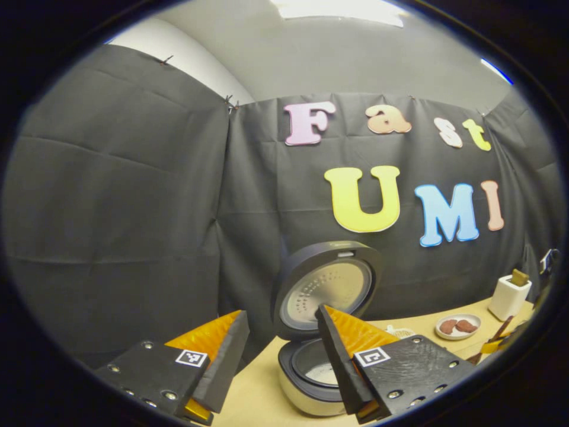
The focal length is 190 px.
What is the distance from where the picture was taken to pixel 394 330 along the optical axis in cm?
46.4

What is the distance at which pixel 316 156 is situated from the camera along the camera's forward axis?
87.8cm

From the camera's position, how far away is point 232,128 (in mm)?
1034

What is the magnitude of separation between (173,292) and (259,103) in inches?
51.68

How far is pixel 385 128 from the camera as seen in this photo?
80.8 cm

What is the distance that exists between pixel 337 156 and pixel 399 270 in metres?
0.666

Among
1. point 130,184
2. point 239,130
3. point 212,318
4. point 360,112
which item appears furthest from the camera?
point 239,130

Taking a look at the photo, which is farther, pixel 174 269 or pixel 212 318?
pixel 212 318

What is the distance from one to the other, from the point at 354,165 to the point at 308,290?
2.309 feet

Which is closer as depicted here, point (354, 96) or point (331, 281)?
point (331, 281)

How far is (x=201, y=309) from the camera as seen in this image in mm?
689

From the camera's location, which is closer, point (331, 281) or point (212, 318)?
point (331, 281)

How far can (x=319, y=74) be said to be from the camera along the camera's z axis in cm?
185.0

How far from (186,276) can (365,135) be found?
3.706ft

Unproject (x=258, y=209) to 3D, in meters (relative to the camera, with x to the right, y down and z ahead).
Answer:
(-0.121, -0.020, 0.876)

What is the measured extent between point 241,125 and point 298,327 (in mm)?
1178

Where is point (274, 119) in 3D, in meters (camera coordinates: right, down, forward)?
(-0.057, -0.633, 0.994)

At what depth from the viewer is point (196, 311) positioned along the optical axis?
2.159 ft

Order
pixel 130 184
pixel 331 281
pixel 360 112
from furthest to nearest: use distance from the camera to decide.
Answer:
pixel 360 112 → pixel 130 184 → pixel 331 281

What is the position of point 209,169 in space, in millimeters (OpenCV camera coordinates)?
(-386, -256, 898)

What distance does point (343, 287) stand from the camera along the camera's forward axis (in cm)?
35.0

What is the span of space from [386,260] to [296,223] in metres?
0.445

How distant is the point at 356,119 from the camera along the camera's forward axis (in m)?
0.872
